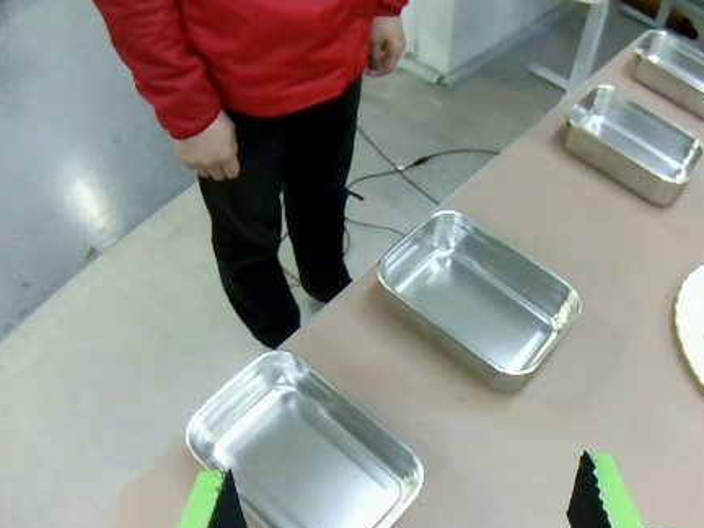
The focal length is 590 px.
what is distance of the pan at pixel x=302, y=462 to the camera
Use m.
Around 0.508 m.
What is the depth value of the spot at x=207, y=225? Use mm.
Around 1880 mm.
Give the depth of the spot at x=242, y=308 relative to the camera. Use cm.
Around 138.0 cm.
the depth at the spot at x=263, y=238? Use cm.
Around 117.7 cm.
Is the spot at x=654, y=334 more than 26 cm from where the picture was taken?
Yes.
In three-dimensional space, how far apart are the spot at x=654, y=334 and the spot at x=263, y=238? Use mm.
Around 789 mm.
